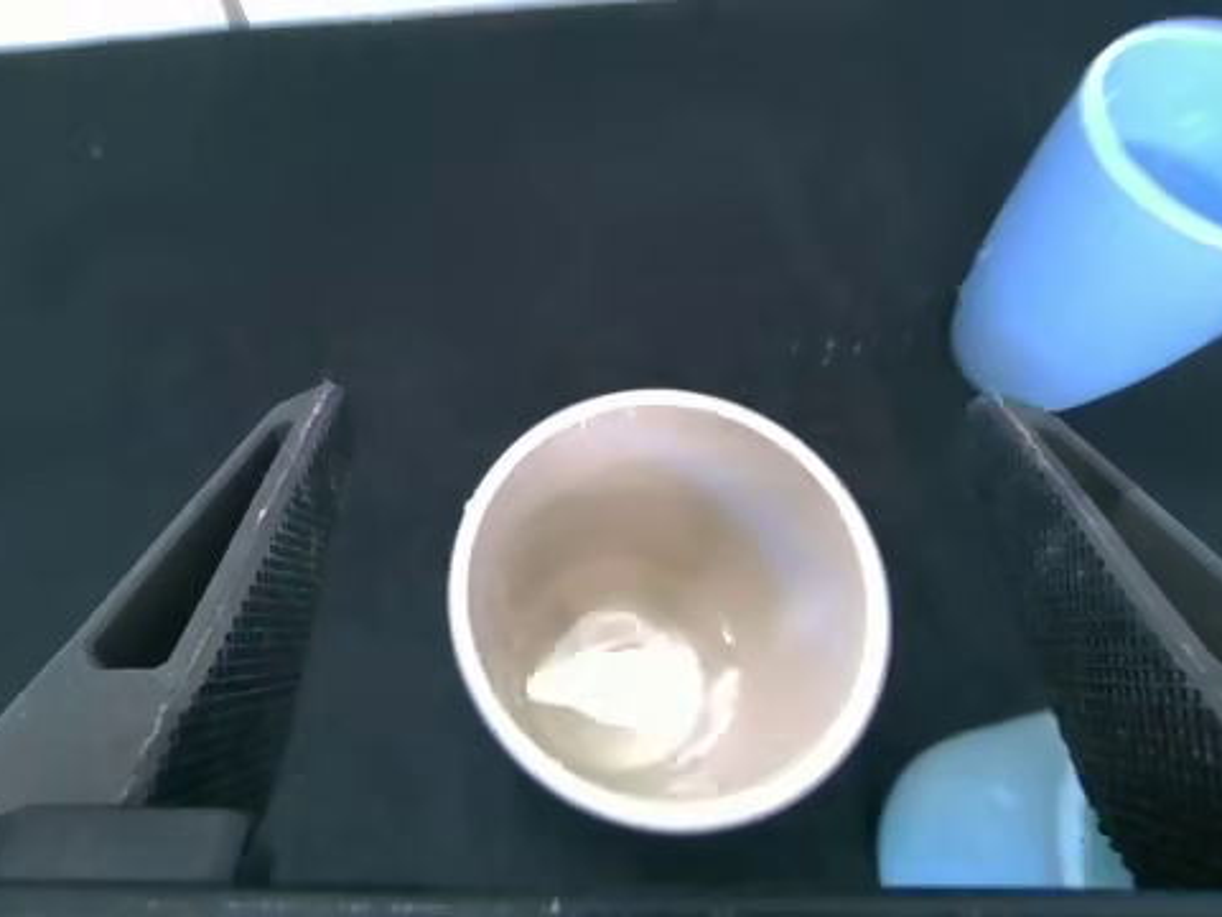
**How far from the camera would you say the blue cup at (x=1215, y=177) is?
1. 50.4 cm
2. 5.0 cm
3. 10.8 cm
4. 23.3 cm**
4

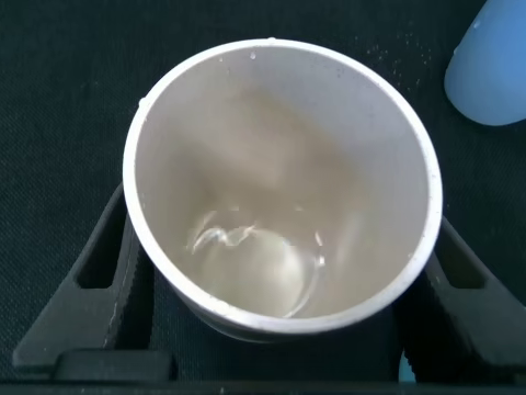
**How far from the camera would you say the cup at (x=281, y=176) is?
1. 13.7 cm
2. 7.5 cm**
1

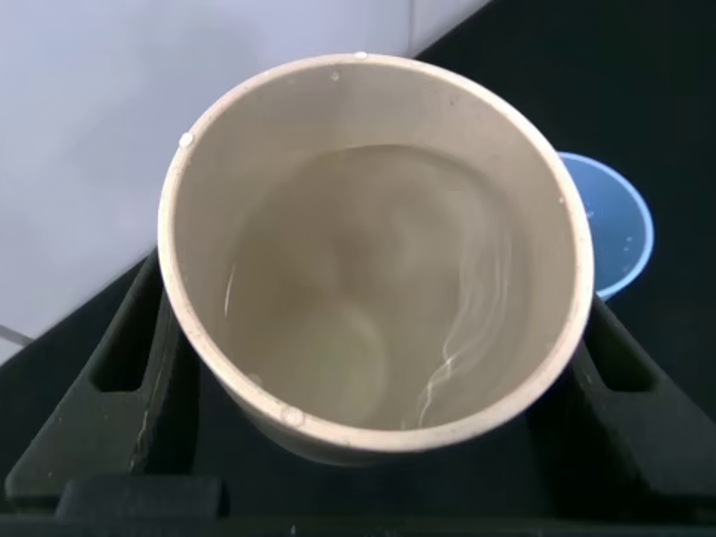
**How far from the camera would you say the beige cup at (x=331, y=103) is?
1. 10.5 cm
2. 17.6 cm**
1

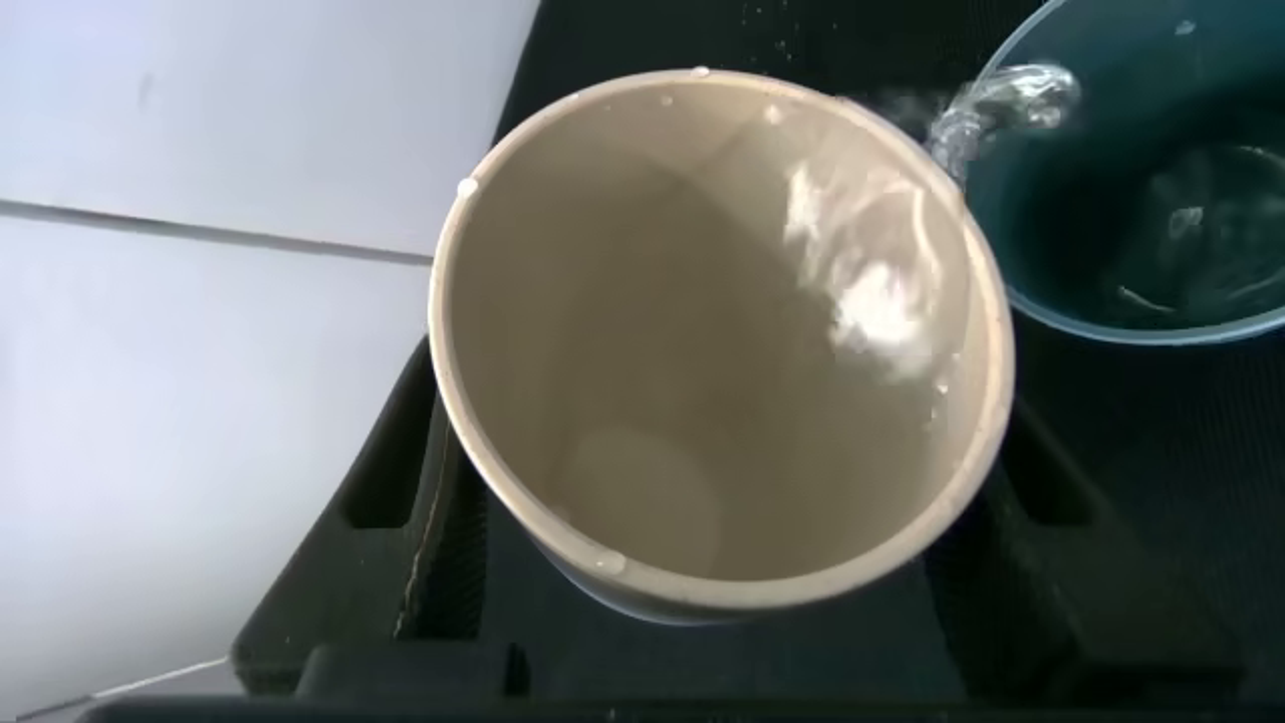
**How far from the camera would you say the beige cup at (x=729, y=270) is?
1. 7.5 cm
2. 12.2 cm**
2

